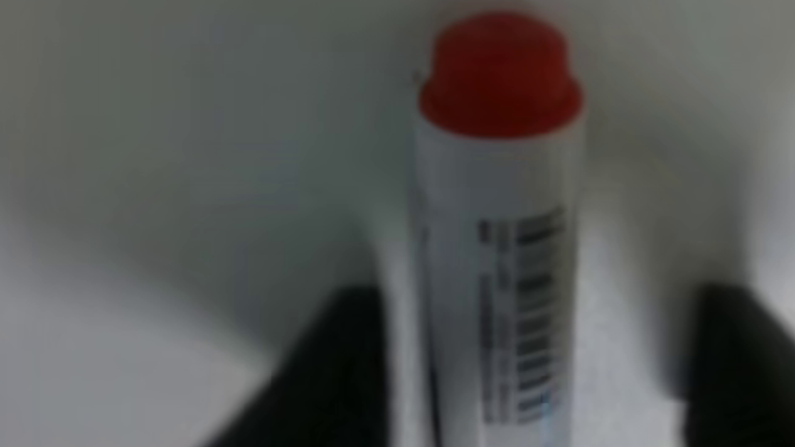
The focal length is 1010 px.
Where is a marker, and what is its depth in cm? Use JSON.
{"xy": [501, 122], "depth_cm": 8.5}
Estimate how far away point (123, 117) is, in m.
0.095
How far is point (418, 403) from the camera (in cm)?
11.7
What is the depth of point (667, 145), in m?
0.099
